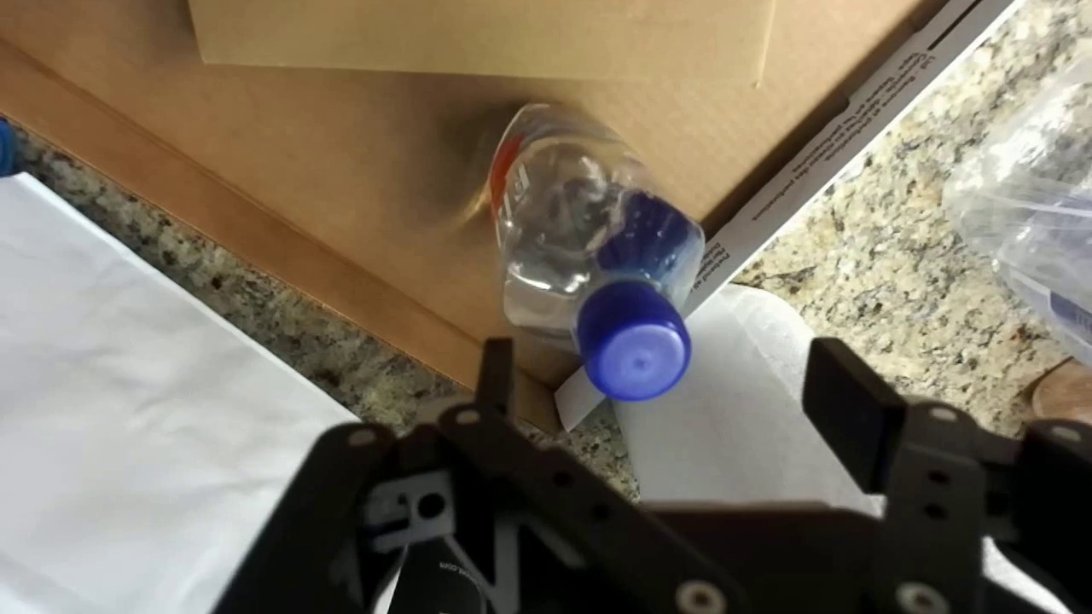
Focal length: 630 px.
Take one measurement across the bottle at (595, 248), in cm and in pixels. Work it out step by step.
True size ≈ 6.8 cm
Opposite edges: (531, 334), (650, 177)
Size in pixels = √((650 − 531)² + (334 − 177)²) = 197 px
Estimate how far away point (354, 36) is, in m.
0.251
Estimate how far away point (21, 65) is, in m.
0.266
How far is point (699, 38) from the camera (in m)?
0.244
